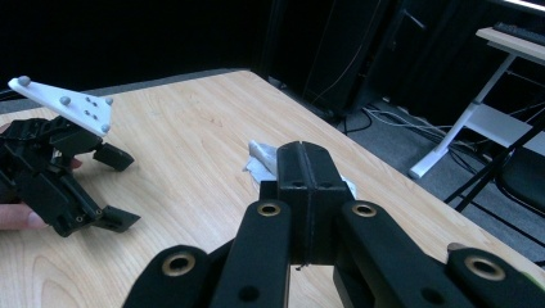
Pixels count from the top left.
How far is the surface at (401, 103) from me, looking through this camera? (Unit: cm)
205.8 cm

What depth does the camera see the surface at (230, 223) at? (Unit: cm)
33.0 cm

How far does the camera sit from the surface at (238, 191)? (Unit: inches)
14.6 in

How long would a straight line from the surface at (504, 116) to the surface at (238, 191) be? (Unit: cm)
166.8 cm

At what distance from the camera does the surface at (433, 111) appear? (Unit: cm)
191.4 cm

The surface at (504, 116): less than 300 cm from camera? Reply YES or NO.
YES

